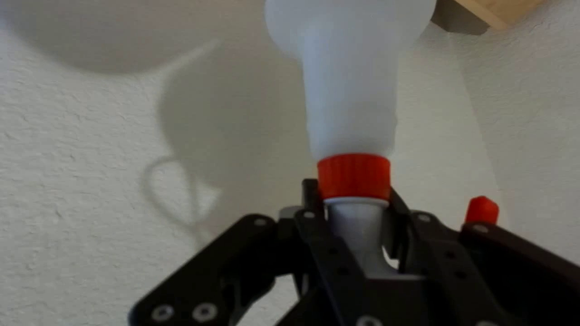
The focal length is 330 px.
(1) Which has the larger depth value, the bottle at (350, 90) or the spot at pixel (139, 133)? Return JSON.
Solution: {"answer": "spot at pixel (139, 133)"}
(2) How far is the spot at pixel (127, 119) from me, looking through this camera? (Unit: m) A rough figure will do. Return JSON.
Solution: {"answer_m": 0.33}
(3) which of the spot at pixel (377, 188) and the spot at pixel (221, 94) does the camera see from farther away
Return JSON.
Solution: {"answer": "spot at pixel (221, 94)"}
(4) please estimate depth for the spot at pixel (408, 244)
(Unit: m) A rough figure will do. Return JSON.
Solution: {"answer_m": 0.13}
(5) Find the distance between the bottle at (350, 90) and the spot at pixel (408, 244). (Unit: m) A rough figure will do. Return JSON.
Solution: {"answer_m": 0.07}
